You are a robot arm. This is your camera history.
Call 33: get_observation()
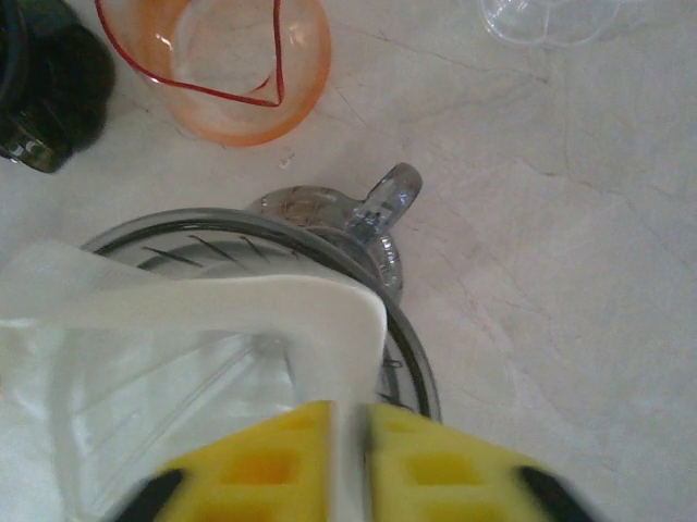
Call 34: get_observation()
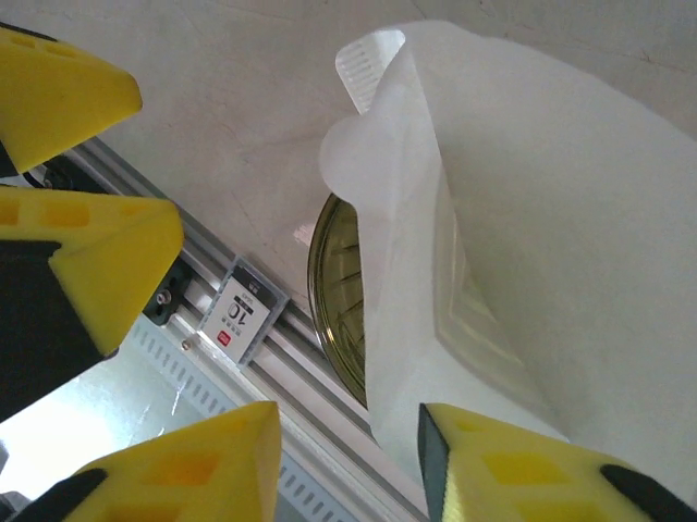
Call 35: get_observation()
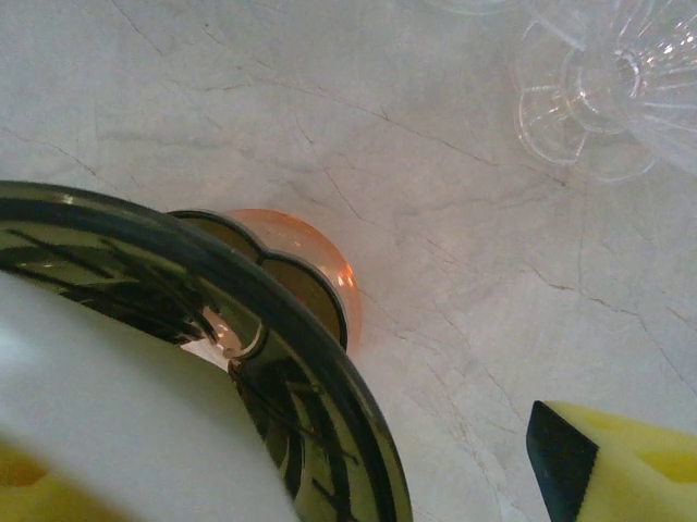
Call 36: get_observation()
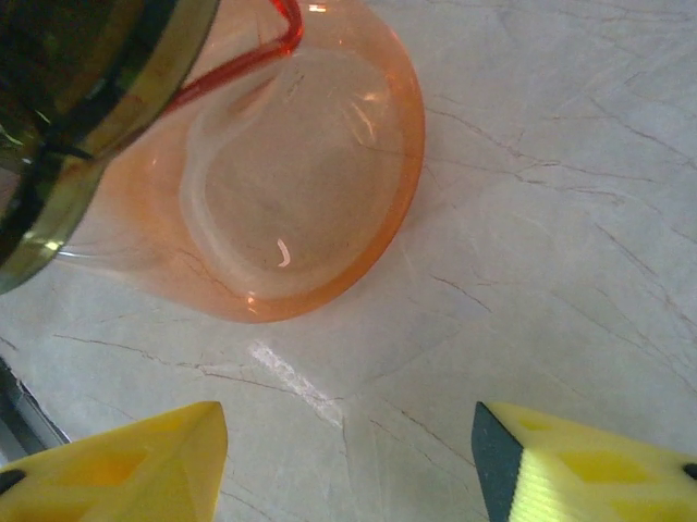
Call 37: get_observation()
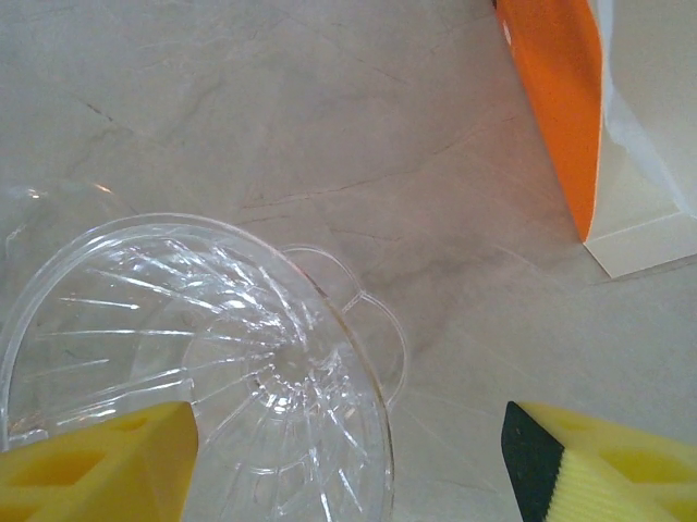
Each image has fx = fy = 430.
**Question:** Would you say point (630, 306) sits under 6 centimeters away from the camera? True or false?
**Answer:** false

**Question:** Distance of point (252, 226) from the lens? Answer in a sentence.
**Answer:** The distance between the camera and point (252, 226) comes out to 18.1 centimeters.

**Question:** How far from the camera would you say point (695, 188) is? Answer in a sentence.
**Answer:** The estimated depth of point (695, 188) from the camera is 13.7 centimeters.

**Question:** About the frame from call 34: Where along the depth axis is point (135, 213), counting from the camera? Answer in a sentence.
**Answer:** The range from the camera to point (135, 213) is 10.6 centimeters.

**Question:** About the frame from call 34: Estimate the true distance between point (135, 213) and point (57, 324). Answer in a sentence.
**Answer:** The 3D distance between point (135, 213) and point (57, 324) comes to 3.1 centimeters.

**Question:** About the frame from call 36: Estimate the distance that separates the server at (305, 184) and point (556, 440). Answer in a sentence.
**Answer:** The segment joining the server at (305, 184) and point (556, 440) has a length of 9.9 centimeters.

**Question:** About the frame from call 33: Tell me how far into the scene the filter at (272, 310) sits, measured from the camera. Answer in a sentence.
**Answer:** The filter at (272, 310) sits 9.3 centimeters from the camera.

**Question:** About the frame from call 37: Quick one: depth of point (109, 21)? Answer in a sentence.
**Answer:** From the lens, point (109, 21) is about 19.9 centimeters away.

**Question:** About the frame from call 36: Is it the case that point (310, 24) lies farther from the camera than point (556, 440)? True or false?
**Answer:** true

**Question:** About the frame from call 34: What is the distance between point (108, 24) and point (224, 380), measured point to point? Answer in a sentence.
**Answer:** Point (108, 24) and point (224, 380) sit about 33.3 centimeters from each other.

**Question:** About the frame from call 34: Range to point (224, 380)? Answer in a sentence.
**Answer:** Point (224, 380) is at a depth of 38.9 centimeters.

